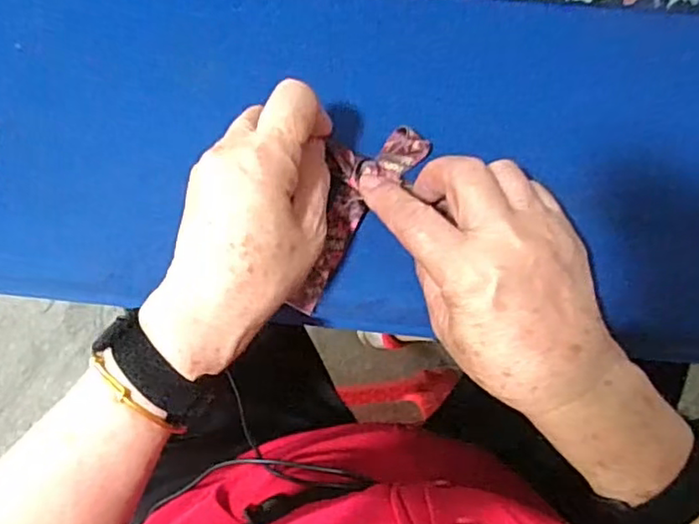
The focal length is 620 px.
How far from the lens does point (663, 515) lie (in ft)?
1.027

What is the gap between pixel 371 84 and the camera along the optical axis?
1.329 feet

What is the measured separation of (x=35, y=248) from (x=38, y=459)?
0.146 meters

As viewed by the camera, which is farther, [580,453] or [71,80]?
[71,80]

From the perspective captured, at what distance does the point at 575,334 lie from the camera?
0.322 metres

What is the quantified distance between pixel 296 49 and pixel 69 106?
14.7 cm

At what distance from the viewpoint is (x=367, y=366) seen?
109.5cm

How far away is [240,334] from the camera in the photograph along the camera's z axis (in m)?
0.310

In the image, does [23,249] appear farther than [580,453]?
Yes

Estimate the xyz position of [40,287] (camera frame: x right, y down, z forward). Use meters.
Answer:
(-0.198, 0.017, 0.384)

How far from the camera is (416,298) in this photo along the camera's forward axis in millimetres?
378

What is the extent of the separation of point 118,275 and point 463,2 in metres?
0.271

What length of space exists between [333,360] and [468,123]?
740 millimetres

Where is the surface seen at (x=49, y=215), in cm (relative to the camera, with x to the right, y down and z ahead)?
(-19.3, -2.8, 39.2)

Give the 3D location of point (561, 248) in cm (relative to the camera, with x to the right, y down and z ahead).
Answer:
(10.8, -0.4, 33.1)

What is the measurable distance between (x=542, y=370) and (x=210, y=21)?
28.9cm

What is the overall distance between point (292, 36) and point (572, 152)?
18.6 cm

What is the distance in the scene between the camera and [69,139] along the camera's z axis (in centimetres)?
39.9

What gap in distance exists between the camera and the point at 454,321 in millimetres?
331

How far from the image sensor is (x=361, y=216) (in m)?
0.383
